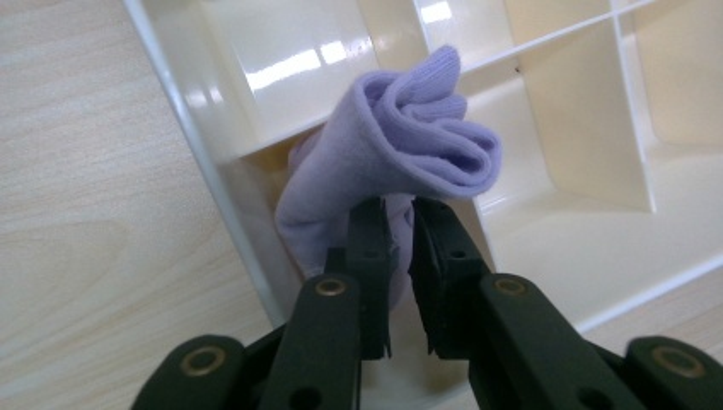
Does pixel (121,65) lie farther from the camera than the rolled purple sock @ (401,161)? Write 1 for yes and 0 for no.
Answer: 1
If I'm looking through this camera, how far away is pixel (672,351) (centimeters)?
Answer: Approximately 5.7 centimeters
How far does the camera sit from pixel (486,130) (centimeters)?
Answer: Approximately 7.3 centimeters
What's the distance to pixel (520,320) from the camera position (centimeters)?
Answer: Approximately 6.2 centimeters
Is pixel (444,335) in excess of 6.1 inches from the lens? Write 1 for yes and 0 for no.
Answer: 0
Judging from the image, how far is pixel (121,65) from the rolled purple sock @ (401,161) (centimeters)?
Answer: Approximately 11.3 centimeters
